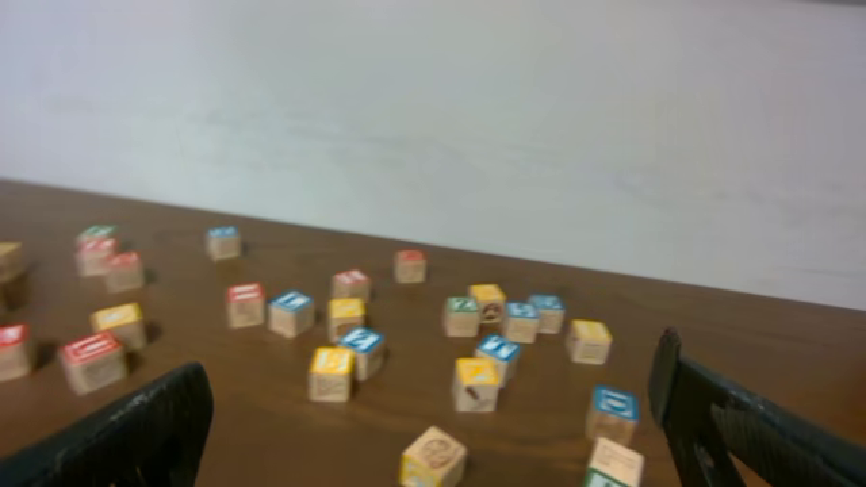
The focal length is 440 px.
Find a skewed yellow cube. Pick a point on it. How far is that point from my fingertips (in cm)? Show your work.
Where the fingertips would meet: at (427, 402), depth ≈ 9.5 cm
Skewed yellow cube: at (332, 363), depth ≈ 34.6 cm
Ahead = object depth - fingertip depth = 34.6 - 9.5 = 25.1 cm
Right of the fingertips ≈ -7.6 cm
Down from the fingertips ≈ 6.1 cm
Distance = √(ahead² + right² + down²) = √(25.1² + (-7.6)² + 6.1²) = 26.9 cm
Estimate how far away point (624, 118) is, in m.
0.55
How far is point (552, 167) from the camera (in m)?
0.58
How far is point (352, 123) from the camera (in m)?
0.60
